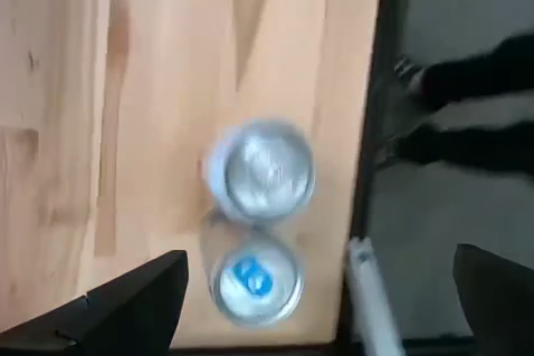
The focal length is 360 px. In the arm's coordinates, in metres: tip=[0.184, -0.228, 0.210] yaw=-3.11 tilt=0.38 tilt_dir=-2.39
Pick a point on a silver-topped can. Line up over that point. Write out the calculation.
Silver-topped can: at (259, 171)
Spot straight below the gripper: (248, 221)
Gap right in the picture: about 0.007 m
Gap up in the picture: about 0.028 m
Picture right, in the arm's axes = (cos(yaw), sin(yaw)) = (cos(-3.11), sin(-3.11)) = (-1.000, -0.032)
Picture up, in the arm's axes = (-sin(yaw), cos(yaw)) = (0.032, -1.000)
Move = gap right * picture right + gap up * picture up = 0.007 * (-1.000, -0.032) + 0.028 * (0.032, -1.000) = (-0.006, -0.028) m
Target = tip + move = (0.184, -0.228) + (-0.006, -0.028) = (0.178, -0.256) m
Distance to move = sqrt((-0.006)^2 + (-0.028)^2) = 0.029 m
Lined up already (within 0.02 m)? 0.029 >= 0.02, so no
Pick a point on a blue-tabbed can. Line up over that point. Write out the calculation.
Blue-tabbed can: at (254, 282)
Spot straight below the gripper: (248, 221)
Gap right in the picture: about 0.001 m
Gap up in the picture: about -0.033 m
Picture right, in the arm's axes = (cos(yaw), sin(yaw)) = (cos(-3.11), sin(-3.11)) = (-1.000, -0.032)
Picture up, in the arm's axes = (-sin(yaw), cos(yaw)) = (0.032, -1.000)
Move = gap right * picture right + gap up * picture up = 0.001 * (-1.000, -0.032) + (-0.033) * (0.032, -1.000) = (-0.002, 0.033) m
Target = tip + move = (0.184, -0.228) + (-0.002, 0.033) = (0.182, -0.195) m
Distance to move = sqrt((-0.002)^2 + 0.033^2) = 0.033 m
Lined up already (within 0.02 m)? 0.033 >= 0.02, so no
